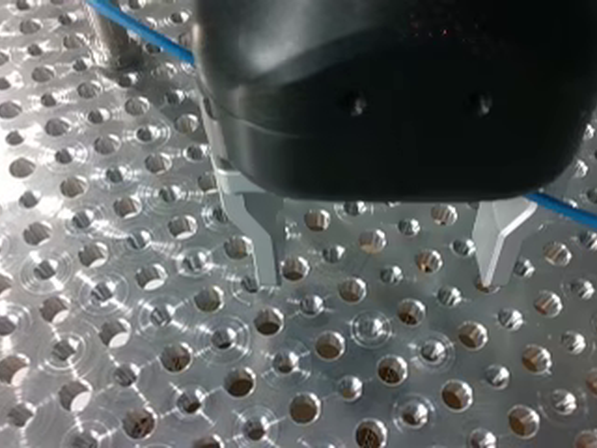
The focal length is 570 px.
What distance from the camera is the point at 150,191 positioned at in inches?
7.85

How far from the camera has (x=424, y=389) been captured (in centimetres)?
16.3

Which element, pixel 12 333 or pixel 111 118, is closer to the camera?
pixel 12 333

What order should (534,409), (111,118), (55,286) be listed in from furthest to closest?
(111,118)
(55,286)
(534,409)

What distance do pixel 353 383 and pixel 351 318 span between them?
0.067 ft

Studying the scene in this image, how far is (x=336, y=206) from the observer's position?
0.644 feet

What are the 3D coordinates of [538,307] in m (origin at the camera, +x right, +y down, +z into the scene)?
(0.078, 0.027, 0.179)

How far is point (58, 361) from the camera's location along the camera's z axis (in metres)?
0.168

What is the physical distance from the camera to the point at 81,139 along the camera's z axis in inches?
8.30

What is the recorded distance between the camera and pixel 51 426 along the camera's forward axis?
0.158m

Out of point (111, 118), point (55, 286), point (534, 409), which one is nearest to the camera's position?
point (534, 409)

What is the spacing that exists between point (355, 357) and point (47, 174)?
0.122 m

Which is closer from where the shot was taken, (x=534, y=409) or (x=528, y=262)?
(x=534, y=409)

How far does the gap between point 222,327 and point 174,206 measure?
48 mm

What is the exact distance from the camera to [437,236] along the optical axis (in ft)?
0.626

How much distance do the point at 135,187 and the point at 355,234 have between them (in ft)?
0.253

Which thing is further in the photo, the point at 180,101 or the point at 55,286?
the point at 180,101

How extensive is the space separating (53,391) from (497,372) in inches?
5.05

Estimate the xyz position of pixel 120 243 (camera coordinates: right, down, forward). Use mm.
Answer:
(-57, 6, 188)

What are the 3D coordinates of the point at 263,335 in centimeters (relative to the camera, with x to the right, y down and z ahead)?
(-1.0, 3.4, 17.2)

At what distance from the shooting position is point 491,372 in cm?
16.7

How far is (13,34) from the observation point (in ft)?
0.782

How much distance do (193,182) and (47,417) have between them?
0.280ft
